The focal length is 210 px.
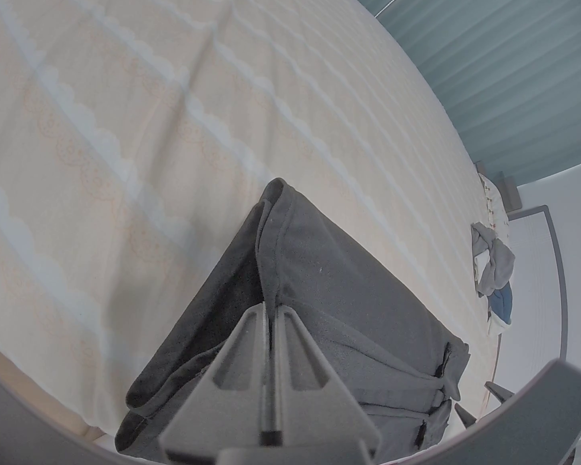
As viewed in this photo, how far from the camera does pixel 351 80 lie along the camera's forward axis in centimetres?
27.7

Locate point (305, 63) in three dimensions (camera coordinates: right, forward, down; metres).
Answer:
(0.025, 0.219, -0.218)

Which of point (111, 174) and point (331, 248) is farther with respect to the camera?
point (331, 248)

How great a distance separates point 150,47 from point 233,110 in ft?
0.32

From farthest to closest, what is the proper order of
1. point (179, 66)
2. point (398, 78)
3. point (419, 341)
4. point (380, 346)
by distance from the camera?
1. point (398, 78)
2. point (419, 341)
3. point (380, 346)
4. point (179, 66)

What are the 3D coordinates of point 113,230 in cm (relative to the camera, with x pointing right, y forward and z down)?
(-9.9, 9.2, 0.2)

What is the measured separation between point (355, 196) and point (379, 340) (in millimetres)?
156

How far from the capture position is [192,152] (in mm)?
127

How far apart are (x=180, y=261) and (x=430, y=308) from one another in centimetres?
36.2

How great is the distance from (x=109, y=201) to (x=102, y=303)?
58 millimetres

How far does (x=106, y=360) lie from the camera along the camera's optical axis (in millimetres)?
80

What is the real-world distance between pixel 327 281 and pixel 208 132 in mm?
151

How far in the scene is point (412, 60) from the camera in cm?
93.6

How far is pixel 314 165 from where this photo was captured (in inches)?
7.54

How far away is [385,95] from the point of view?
348 millimetres

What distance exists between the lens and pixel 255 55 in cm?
17.2

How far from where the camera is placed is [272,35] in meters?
0.19

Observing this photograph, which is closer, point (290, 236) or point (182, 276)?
point (182, 276)

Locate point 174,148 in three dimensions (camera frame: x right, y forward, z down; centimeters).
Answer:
(-7.8, 11.9, -5.5)

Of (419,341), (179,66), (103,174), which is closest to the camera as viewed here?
(103,174)

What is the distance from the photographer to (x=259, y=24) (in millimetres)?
186

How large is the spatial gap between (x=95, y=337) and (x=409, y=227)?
1.151 feet

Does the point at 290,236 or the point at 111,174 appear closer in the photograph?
the point at 111,174
